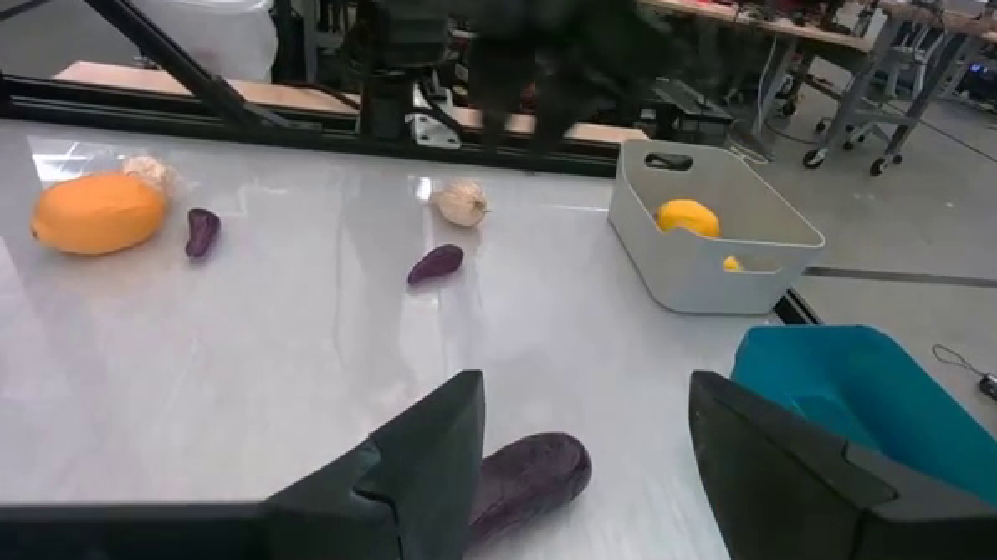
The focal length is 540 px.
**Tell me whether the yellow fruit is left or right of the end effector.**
Right.

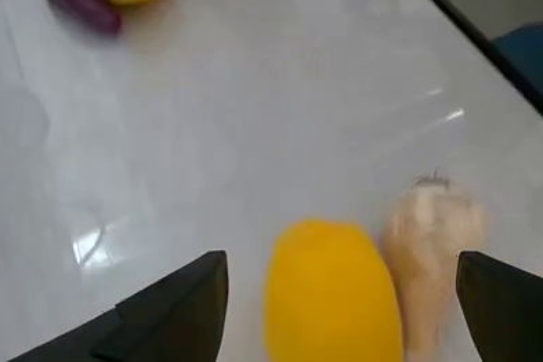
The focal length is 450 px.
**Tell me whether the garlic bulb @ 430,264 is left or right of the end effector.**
Right.

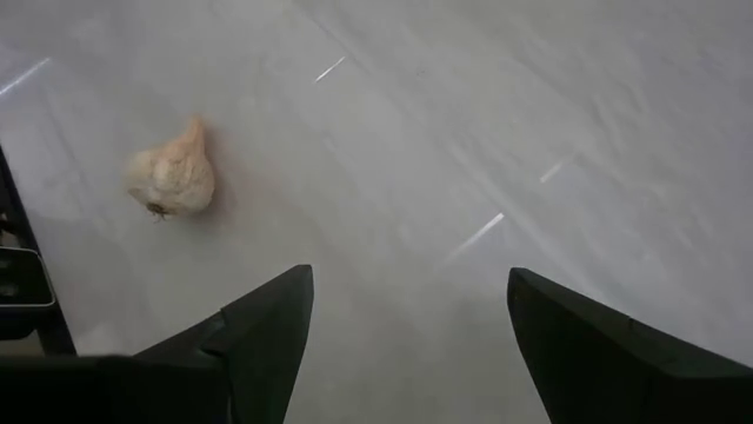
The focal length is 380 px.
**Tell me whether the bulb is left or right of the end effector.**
Left.

